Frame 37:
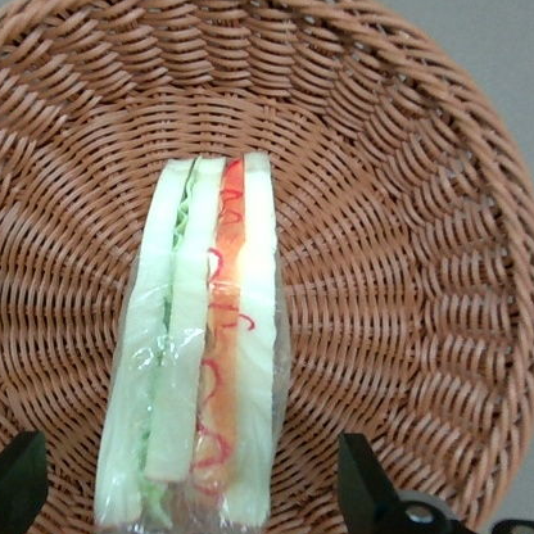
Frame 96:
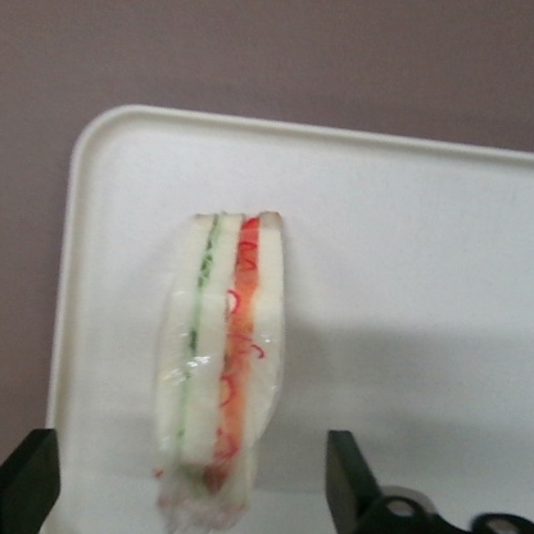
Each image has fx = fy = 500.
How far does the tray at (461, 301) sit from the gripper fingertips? That's about 17.2 cm.
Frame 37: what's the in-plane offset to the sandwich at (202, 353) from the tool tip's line Slide 0.3 cm right and 3.1 cm up.
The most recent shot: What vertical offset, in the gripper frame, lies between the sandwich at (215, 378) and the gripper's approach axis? Estimate: 1.1 cm up.
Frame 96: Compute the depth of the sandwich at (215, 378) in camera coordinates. Depth: 19.0 cm.
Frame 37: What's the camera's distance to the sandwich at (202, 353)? It's 15.4 cm away.
